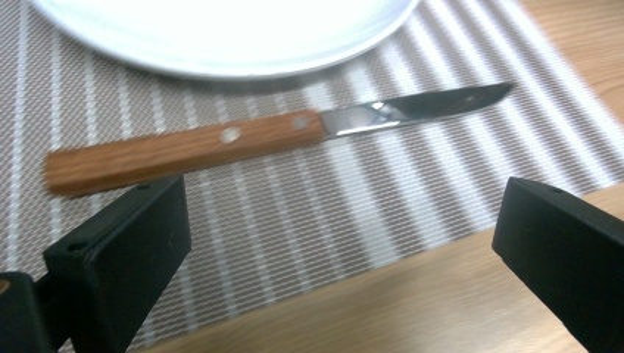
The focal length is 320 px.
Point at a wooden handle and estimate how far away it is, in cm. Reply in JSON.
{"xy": [109, 165], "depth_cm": 10.6}
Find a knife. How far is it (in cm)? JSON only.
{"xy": [86, 171], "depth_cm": 10.4}
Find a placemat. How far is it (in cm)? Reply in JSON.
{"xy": [311, 215], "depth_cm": 11.9}
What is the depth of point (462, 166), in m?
0.137
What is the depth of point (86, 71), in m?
0.136
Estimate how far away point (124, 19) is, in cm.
14.3
